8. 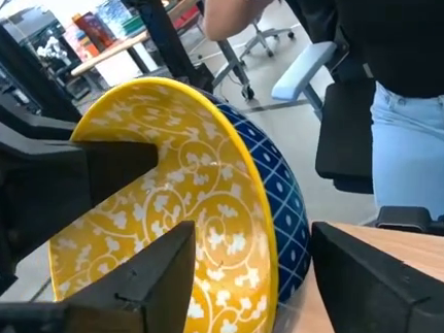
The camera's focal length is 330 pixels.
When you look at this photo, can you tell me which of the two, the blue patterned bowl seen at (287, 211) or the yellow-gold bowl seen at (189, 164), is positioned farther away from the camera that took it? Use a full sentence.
Between the blue patterned bowl seen at (287, 211) and the yellow-gold bowl seen at (189, 164), the object deeper in the scene is the yellow-gold bowl.
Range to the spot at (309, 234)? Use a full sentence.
Seen from the camera, the spot at (309, 234) lies at a depth of 10.9 centimeters.
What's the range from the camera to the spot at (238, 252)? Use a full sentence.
From the lens, the spot at (238, 252) is about 14.5 centimeters away.
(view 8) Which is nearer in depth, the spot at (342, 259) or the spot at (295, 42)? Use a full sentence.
Comparing the spot at (342, 259) and the spot at (295, 42), the smaller distance from the camera belongs to the spot at (342, 259).
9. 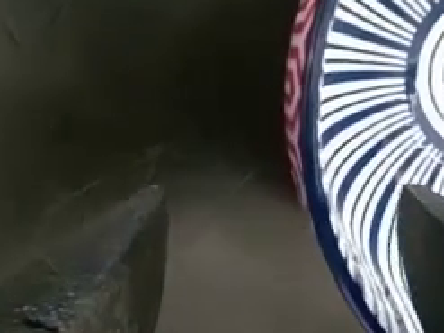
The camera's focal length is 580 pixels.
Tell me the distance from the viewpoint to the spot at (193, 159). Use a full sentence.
In camera coordinates, the spot at (193, 159) has a depth of 15.3 centimeters.
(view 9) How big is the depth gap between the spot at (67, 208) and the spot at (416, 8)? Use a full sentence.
Taking the spot at (416, 8) as the reference, the spot at (67, 208) is farther away by 2.8 centimeters.
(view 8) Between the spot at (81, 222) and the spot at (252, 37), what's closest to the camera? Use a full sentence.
From the camera's viewpoint, the closer of the spot at (81, 222) and the spot at (252, 37) is the spot at (81, 222).
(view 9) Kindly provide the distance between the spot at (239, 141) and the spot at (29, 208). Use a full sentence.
The vector from the spot at (239, 141) to the spot at (29, 208) has a length of 5.6 centimeters.
